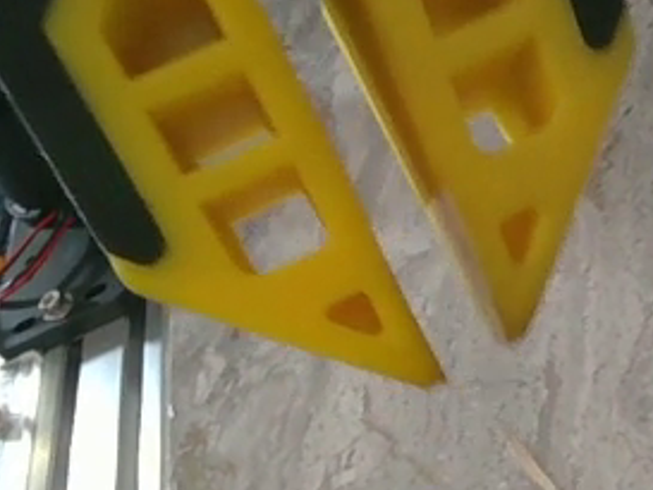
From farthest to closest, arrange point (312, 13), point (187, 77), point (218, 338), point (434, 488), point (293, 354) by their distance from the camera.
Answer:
point (312, 13)
point (218, 338)
point (293, 354)
point (434, 488)
point (187, 77)

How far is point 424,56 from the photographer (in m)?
0.095

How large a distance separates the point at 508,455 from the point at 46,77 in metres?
0.201

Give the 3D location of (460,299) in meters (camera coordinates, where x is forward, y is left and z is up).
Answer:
(0.305, -0.044, -0.018)

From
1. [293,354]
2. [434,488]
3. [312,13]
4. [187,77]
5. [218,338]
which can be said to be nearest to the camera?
[187,77]

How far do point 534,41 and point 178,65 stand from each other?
0.122 feet

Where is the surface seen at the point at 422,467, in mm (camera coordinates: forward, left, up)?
(272, -28, -64)

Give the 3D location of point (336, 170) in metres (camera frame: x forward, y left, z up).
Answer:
(0.096, -0.001, 0.008)

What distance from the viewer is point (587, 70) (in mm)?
98

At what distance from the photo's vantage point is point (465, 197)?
0.327 ft

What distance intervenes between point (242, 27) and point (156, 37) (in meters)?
0.011

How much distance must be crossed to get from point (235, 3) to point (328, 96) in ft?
1.075

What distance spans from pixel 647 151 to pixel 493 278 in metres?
0.225

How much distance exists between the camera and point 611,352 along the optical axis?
10.41 inches

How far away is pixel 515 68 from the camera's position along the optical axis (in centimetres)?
10.3

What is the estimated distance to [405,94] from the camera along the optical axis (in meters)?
0.097

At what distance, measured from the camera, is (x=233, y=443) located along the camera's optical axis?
313mm

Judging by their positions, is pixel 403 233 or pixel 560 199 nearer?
pixel 560 199

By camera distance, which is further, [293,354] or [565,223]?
[293,354]

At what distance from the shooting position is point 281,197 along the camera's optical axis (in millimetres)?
103

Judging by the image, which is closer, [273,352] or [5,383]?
[273,352]

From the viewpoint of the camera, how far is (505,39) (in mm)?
96

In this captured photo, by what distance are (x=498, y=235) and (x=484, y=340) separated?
7.63 inches
